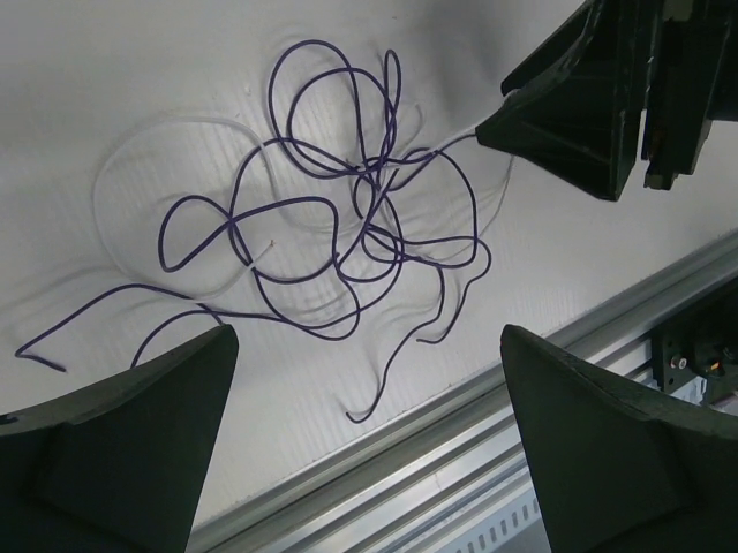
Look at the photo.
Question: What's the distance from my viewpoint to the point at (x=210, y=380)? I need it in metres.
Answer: About 0.127 metres

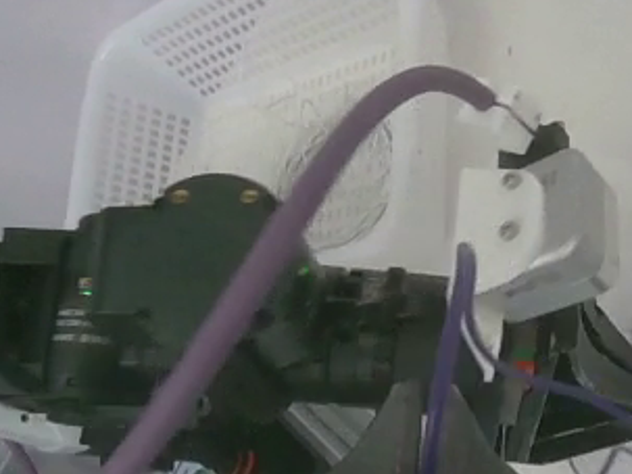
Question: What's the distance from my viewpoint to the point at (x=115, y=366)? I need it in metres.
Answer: About 0.317 metres

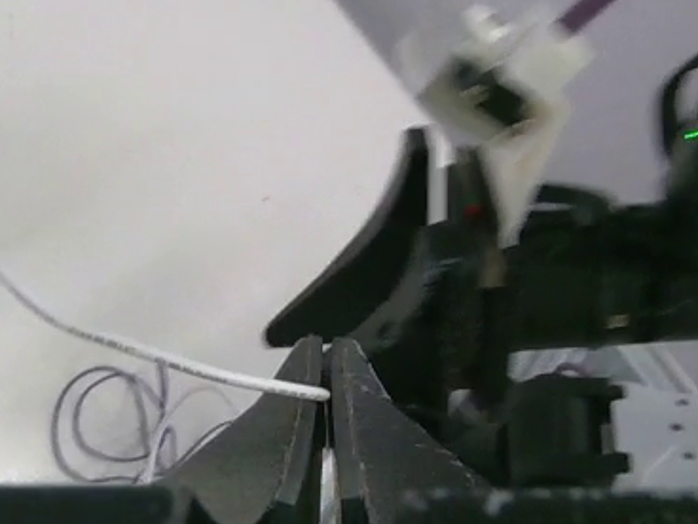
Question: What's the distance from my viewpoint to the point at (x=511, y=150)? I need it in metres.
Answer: About 0.244 metres

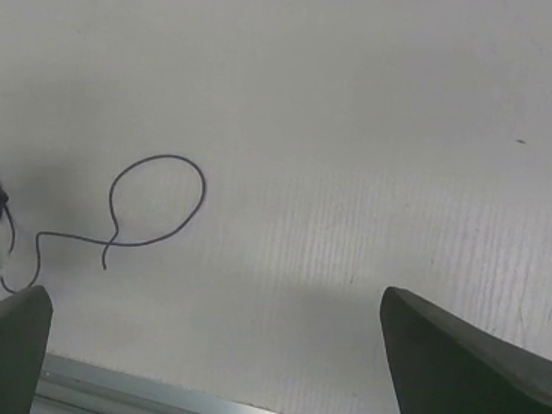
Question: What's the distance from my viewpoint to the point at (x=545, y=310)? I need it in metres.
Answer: About 0.330 metres

